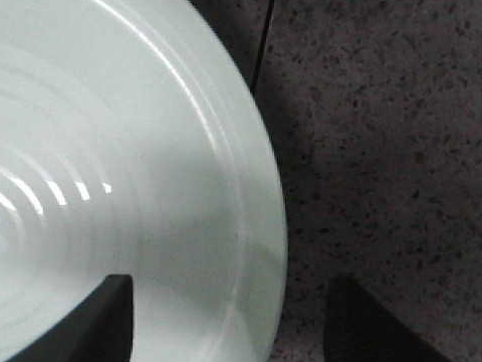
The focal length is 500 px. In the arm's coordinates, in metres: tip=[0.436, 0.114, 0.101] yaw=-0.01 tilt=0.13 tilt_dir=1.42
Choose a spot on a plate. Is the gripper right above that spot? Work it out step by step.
Plate: at (91, 144)
Going straight down, the gripper lands at: (230, 266)
Offset right in the image ~ -0.041 m
Offset up in the image ~ 0.035 m
Image right, in the arm's axes = (cos(yaw), sin(yaw)) = (cos(-0.01), sin(-0.01)) = (1.000, -0.010)
Image up, in the arm's axes = (-sin(yaw), cos(yaw)) = (0.010, 1.000)
Move = offset right * image right + offset up * image up = -0.041 * (1.000, -0.010) + 0.035 * (0.010, 1.000) = (-0.041, 0.035) m
New position = tip + move = (0.436, 0.114) + (-0.041, 0.035) = (0.395, 0.149) m
Distance to move = sqrt((-0.041)**2 + 0.035**2) = 0.054 m
Lined up (within 0.02 m)? 0.054 >= 0.02, so no
